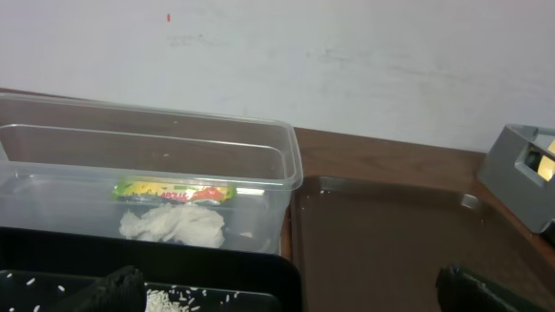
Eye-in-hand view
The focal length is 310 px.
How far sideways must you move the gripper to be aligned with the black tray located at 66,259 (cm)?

left: 19.2 cm

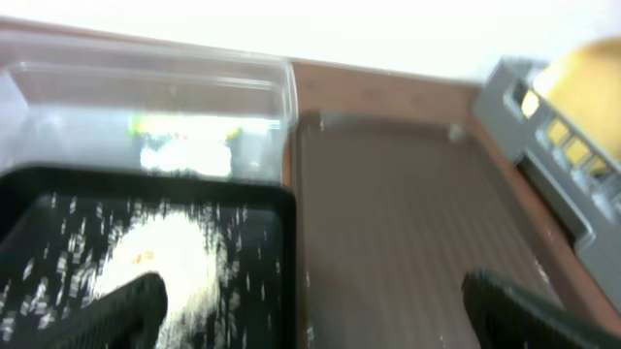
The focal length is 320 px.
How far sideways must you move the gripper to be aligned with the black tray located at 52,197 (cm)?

left: 26.4 cm

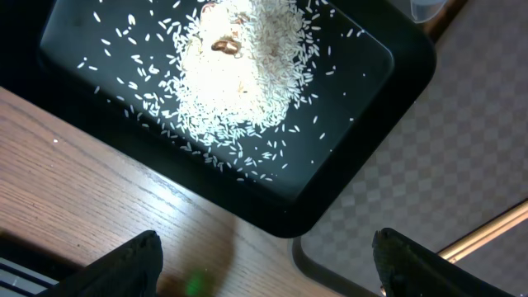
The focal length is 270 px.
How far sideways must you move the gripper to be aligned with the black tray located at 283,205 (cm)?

right: 1.7 cm

